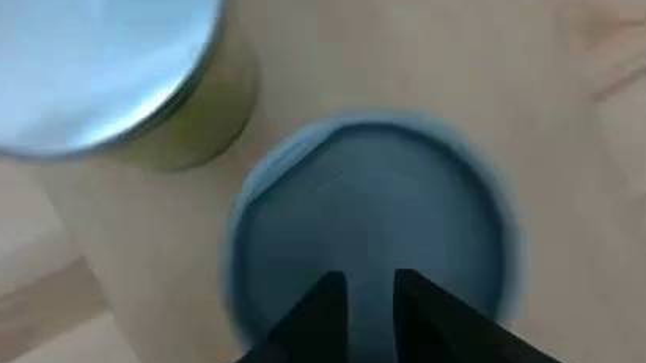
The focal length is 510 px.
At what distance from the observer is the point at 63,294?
8.86 inches

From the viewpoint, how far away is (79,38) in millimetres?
90

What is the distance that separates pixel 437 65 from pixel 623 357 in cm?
13.8

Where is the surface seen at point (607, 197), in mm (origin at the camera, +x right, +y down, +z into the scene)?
(112, 6, 199)

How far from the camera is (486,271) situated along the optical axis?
11.9cm

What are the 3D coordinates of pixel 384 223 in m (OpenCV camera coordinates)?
(0.014, 0.010, 0.117)

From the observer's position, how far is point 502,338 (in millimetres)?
72

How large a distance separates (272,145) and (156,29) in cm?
9.9

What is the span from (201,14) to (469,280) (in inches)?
3.23

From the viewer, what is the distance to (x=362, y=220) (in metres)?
0.117

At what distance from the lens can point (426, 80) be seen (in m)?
0.194

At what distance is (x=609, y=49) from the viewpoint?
0.246 m

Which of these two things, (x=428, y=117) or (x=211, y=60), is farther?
(x=428, y=117)

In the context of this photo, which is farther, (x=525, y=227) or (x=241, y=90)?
(x=525, y=227)

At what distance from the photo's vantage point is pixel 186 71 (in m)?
0.091

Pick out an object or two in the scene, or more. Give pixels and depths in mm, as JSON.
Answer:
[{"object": "can", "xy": [445, 216], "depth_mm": 118}]

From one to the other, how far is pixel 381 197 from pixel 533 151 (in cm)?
10.6

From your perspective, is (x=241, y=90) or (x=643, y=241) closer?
(x=241, y=90)
